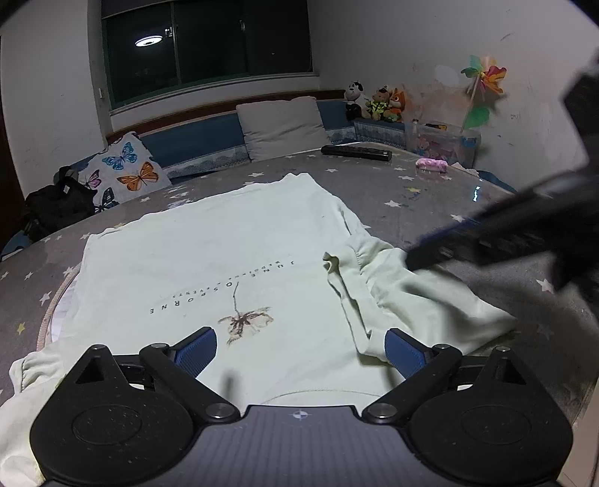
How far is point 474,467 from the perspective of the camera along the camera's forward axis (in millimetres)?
35

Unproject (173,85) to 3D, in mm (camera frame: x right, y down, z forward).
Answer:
(-1205, -1649, 1998)

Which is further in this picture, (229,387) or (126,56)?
(126,56)

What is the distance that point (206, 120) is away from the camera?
161.4 cm

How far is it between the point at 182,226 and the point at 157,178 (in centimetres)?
133.0

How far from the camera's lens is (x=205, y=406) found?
0.204 feet

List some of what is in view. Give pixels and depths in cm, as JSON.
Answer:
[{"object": "pale shirt", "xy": [210, 262], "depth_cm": 29.2}, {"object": "starred desk", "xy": [411, 195], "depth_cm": 40.1}]

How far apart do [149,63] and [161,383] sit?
2.868m

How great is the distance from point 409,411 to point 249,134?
1.934 m

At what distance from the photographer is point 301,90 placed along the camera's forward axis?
2.344 meters

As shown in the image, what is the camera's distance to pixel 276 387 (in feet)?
0.541

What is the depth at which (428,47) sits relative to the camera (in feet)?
4.212

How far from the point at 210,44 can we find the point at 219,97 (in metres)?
0.628

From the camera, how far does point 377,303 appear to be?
207 mm

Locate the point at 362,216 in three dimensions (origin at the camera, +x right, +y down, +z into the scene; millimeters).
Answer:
(78, -59, 350)

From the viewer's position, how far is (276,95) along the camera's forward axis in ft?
7.122

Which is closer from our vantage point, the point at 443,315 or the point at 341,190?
the point at 443,315
